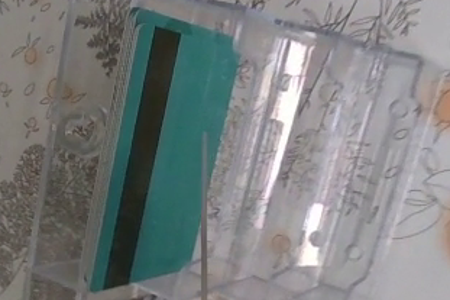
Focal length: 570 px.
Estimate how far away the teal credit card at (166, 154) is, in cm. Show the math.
Physical span ≈ 8.7 cm
Endpoints: (147, 278), (187, 24)
Span in pixels = √((187 − 147)² + (278 − 24)²) = 257 px
Depth = focal length × physical span ÷ span in pixels = 570 × 8.7 ÷ 257 = 19.3 cm
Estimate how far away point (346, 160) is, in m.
0.24
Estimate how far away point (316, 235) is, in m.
0.25
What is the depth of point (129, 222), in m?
0.18
